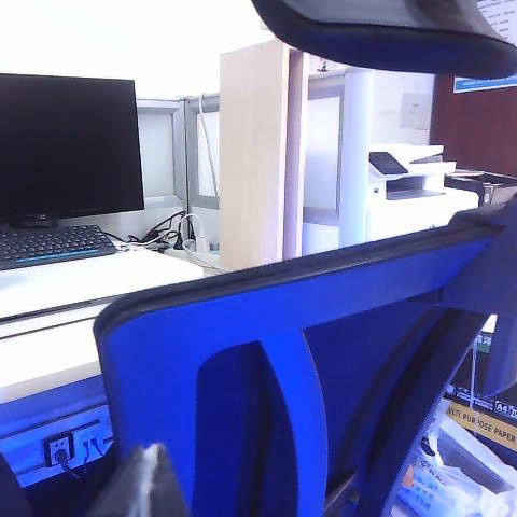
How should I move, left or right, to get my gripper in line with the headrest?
Right.

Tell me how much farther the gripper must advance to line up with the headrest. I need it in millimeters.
259 mm.

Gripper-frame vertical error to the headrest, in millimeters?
Up 56 mm.

